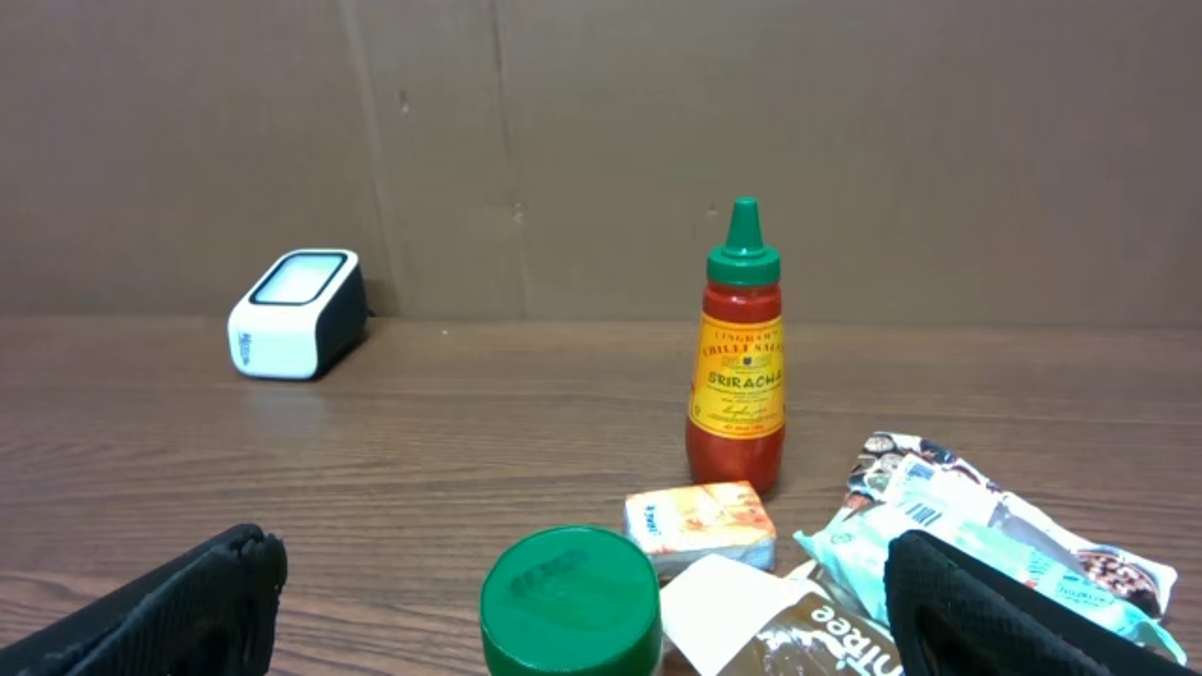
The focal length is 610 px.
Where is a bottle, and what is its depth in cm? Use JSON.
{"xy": [737, 395], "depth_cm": 35.5}
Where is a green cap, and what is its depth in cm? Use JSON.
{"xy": [570, 594], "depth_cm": 21.7}
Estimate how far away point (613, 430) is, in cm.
45.5
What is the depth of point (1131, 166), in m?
0.507
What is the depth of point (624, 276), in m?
0.620
